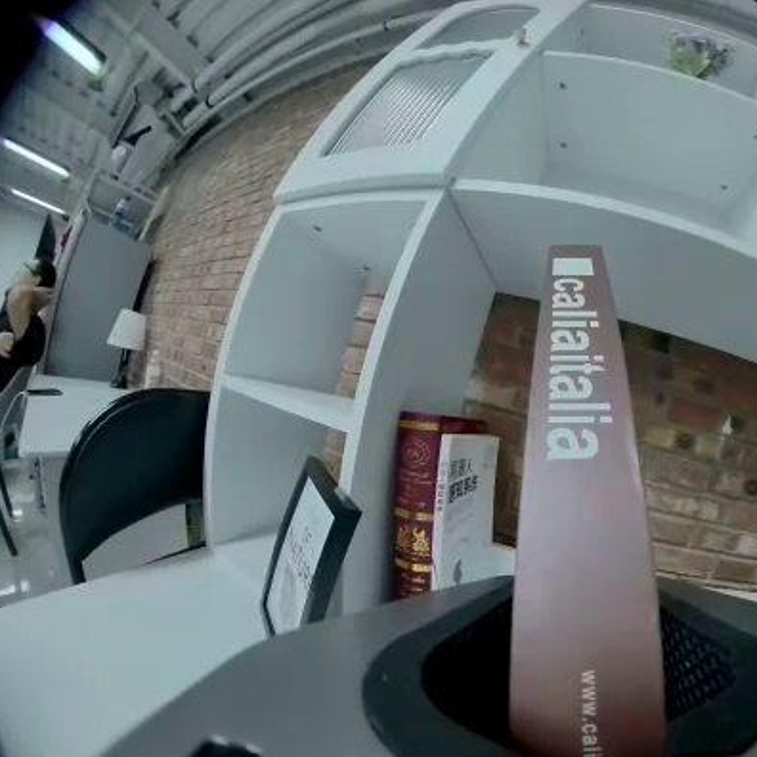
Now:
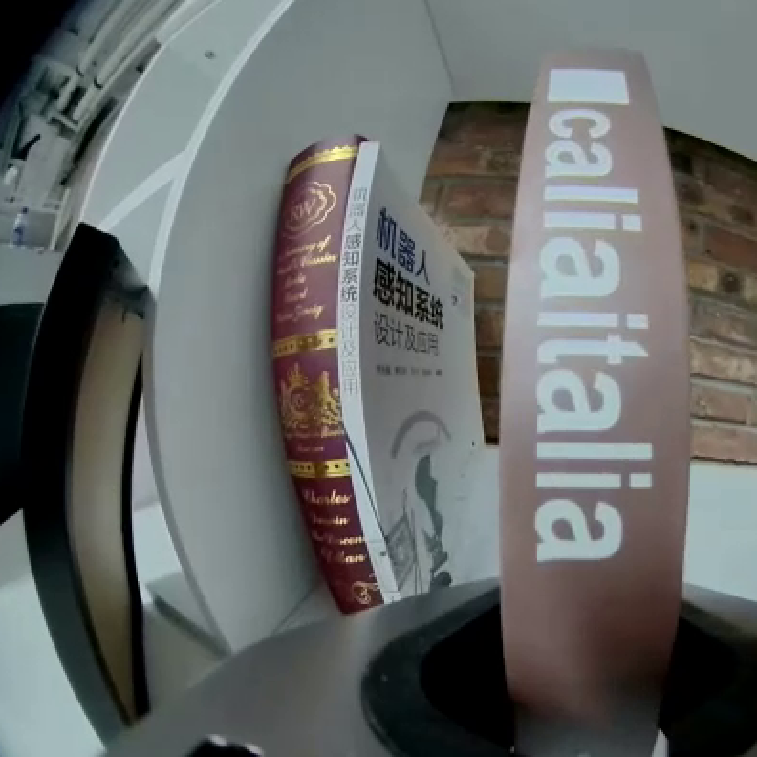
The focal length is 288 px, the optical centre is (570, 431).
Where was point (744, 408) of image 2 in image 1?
[686, 534]
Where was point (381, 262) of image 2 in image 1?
[452, 485]
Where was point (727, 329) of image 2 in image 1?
[677, 476]
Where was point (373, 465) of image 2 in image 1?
[441, 571]
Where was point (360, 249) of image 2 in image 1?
[445, 482]
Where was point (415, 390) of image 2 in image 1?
[460, 530]
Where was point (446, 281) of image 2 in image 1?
[481, 459]
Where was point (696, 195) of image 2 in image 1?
[667, 371]
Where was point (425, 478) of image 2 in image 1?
[457, 571]
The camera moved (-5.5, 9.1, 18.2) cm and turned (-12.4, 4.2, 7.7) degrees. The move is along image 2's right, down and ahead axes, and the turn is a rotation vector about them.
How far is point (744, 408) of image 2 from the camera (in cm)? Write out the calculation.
In image 1: (686, 534)
Lens distortion: too large to triangulate
Estimated depth ≈ 39.7 cm
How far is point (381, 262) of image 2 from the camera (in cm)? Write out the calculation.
In image 1: (452, 485)
Lens distortion: too large to triangulate
Estimated depth ≈ 10.8 cm
